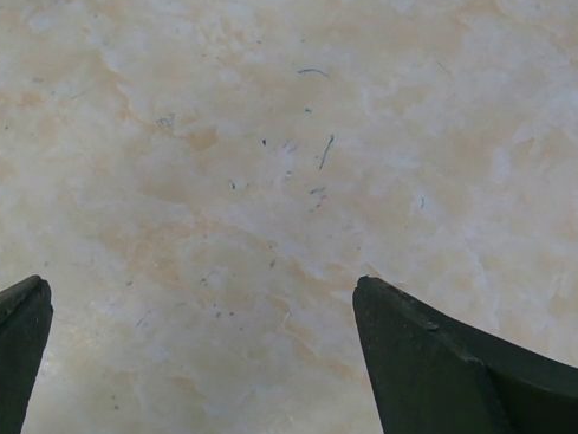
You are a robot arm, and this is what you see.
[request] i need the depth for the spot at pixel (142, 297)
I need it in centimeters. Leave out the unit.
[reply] 28.7
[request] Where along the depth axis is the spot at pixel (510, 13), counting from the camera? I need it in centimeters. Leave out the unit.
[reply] 36.8
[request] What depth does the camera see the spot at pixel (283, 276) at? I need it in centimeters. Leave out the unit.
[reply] 30.3
